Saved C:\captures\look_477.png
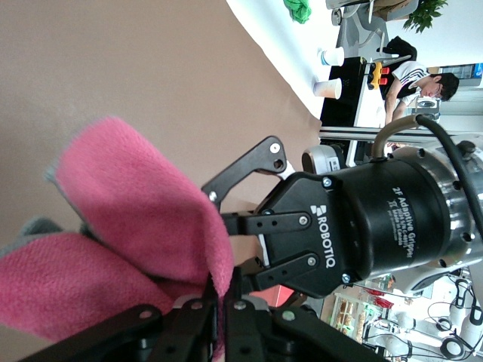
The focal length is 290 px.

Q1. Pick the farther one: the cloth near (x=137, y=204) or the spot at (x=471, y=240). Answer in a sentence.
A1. Between the cloth near (x=137, y=204) and the spot at (x=471, y=240), the object deeper in the scene is the spot at (x=471, y=240).

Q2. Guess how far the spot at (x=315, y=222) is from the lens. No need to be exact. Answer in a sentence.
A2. The spot at (x=315, y=222) appears at a camera distance of 0.20 metres.

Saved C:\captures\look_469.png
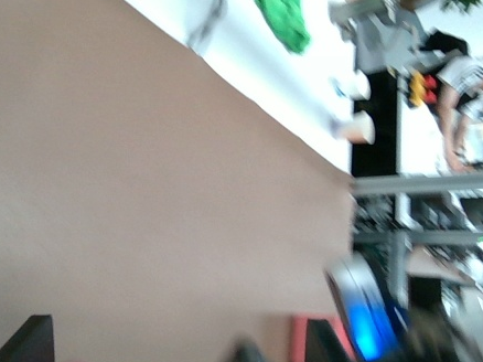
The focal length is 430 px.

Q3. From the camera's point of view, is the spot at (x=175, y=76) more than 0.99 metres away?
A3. no

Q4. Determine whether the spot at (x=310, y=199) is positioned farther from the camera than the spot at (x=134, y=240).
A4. yes

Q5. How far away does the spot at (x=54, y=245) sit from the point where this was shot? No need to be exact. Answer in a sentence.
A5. The estimated depth of the spot at (x=54, y=245) from the camera is 0.48 metres.

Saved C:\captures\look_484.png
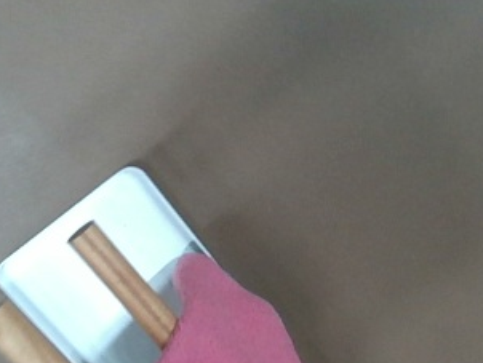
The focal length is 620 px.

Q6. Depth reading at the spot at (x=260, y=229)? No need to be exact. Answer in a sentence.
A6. The spot at (x=260, y=229) is at a depth of 0.38 metres.

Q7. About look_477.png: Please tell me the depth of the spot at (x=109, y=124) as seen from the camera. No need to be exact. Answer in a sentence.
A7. The camera sees the spot at (x=109, y=124) at a depth of 0.15 metres.

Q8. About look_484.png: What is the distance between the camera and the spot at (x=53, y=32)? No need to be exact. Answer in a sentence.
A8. The camera sees the spot at (x=53, y=32) at a depth of 0.34 metres.

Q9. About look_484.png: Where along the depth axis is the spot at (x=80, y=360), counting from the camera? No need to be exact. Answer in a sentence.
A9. Seen from the camera, the spot at (x=80, y=360) lies at a depth of 0.37 metres.

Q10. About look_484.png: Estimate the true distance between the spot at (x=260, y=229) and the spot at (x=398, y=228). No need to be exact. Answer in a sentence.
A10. distance from the spot at (x=260, y=229) to the spot at (x=398, y=228) is roughly 0.09 metres

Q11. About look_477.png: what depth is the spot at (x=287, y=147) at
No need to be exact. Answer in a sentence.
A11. The spot at (x=287, y=147) sits 1.01 metres from the camera.

